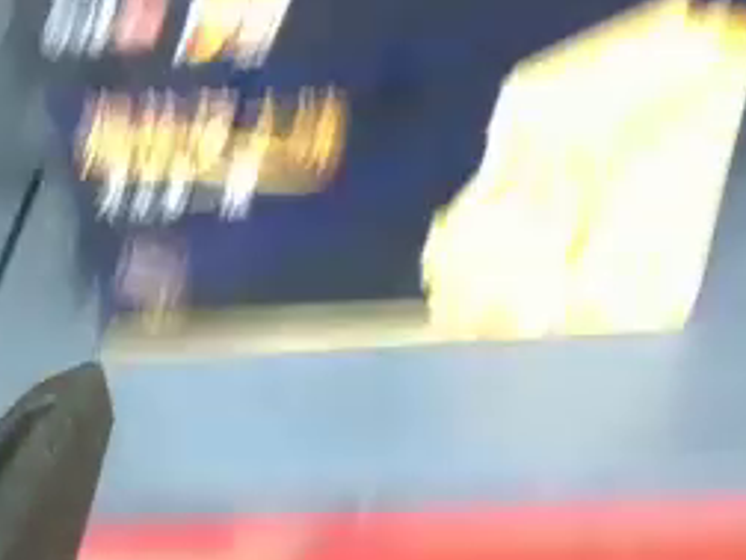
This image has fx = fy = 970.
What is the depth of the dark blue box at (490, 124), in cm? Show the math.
True size ≈ 15.2 cm
Opposite edges: (54, 124), (741, 124)
Size in the image = 741 - 54 = 687 px
Depth = focal length * true size / size in the image = 970 * 15.2 / 687 = 21.5 cm
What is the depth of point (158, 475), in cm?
22.3
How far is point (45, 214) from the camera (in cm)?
29.9
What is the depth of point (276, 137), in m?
0.214
